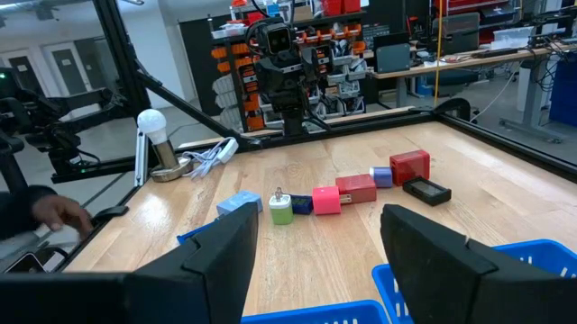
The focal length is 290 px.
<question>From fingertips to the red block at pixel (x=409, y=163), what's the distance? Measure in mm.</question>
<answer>Close to 388 millimetres.</answer>
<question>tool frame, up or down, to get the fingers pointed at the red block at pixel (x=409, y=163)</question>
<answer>The gripper should go down.</answer>
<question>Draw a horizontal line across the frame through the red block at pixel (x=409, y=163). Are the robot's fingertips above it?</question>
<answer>No.</answer>
